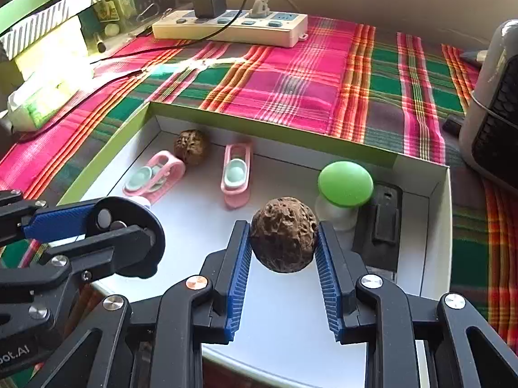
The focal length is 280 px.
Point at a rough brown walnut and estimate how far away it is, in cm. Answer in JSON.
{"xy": [285, 226], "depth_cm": 10.2}
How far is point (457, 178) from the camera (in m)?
0.194
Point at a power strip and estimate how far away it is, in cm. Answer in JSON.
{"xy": [280, 29], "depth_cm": 33.6}
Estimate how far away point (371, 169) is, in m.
0.183
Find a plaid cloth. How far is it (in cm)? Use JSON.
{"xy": [510, 261], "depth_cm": 14.1}
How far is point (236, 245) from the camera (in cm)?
9.9
